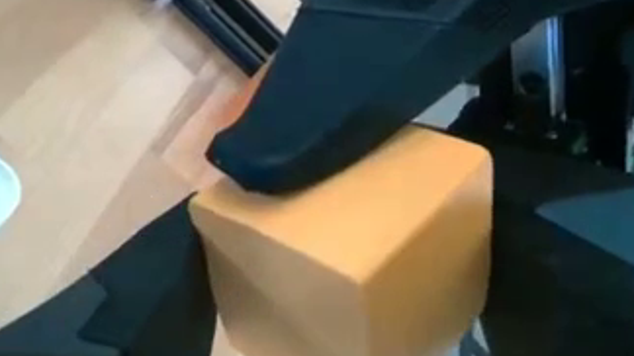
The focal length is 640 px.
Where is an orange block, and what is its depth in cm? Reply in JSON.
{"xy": [347, 261], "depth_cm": 7.9}
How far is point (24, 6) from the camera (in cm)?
49.5
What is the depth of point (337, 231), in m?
0.083
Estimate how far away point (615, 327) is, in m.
0.067
